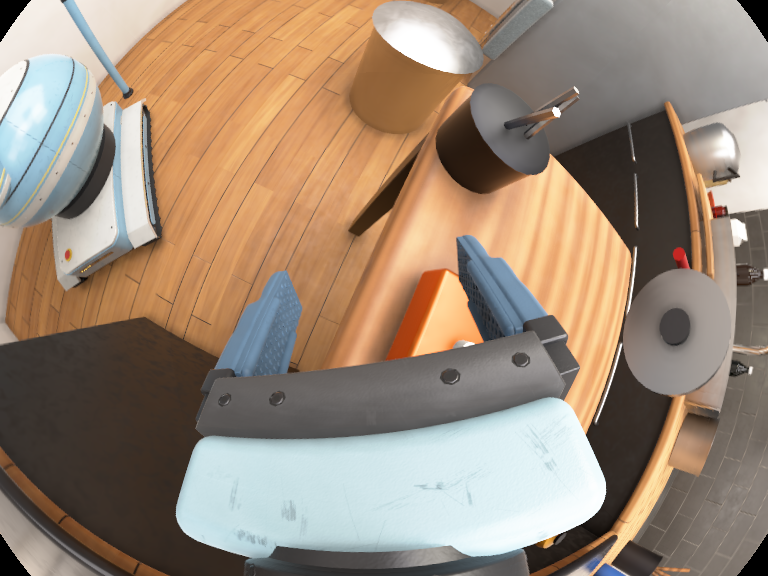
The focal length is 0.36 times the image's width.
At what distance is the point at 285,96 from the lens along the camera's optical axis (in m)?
0.934

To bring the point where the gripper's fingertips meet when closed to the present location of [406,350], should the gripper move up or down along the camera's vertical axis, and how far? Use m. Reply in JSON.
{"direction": "down", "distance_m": 0.055}

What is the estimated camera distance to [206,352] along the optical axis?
0.843 m

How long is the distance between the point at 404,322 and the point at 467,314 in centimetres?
5.4

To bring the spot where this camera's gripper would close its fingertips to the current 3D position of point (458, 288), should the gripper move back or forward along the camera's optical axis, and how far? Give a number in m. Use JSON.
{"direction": "forward", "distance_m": 0.058}

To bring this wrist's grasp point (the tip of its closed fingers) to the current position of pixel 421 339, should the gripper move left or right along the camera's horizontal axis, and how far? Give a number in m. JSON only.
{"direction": "right", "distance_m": 0.034}

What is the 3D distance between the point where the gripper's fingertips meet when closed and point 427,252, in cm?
11.8

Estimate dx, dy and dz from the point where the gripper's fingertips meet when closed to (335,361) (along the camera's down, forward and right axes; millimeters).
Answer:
(74, 87, -38)

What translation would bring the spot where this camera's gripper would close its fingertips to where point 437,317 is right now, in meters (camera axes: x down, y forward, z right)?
(0.030, 0.052, 0.046)

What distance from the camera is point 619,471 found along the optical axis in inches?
18.17

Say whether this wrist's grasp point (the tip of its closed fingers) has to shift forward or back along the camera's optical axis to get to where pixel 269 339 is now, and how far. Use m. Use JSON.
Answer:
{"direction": "back", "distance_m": 0.039}

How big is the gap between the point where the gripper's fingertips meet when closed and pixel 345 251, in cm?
88.6

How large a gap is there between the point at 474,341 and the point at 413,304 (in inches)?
2.38

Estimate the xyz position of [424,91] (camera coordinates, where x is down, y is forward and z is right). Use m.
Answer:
(-0.679, 0.775, 0.140)

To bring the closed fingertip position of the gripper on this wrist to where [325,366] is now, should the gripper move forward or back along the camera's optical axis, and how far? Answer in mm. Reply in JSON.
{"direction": "forward", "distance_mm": 97}

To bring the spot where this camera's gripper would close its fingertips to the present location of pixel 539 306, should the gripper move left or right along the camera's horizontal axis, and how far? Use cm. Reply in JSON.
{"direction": "right", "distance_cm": 6.0}

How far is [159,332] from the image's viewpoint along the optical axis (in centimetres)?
73.8

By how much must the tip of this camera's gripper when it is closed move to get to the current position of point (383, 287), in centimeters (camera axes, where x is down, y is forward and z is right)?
(0.7, 9.3, 0.5)

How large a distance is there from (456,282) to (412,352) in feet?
0.211

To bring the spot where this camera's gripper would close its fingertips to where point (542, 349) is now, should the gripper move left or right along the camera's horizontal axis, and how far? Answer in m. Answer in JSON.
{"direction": "right", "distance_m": 0.045}
